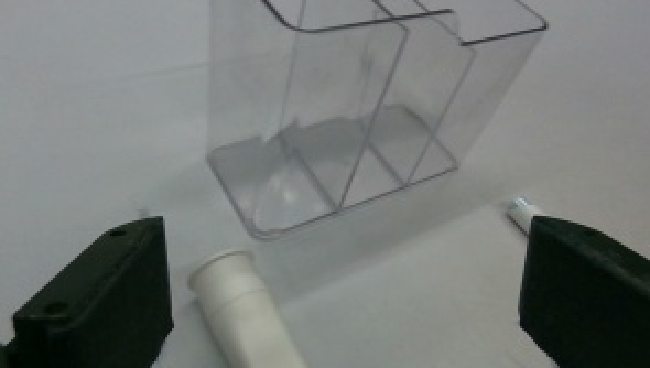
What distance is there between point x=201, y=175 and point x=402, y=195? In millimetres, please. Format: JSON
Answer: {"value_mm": 100}
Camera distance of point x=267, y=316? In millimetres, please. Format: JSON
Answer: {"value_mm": 161}
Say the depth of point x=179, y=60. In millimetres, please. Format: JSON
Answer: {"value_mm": 279}
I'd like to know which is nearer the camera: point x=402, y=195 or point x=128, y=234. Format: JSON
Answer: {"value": "point x=128, y=234"}
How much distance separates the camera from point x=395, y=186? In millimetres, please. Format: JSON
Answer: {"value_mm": 238}
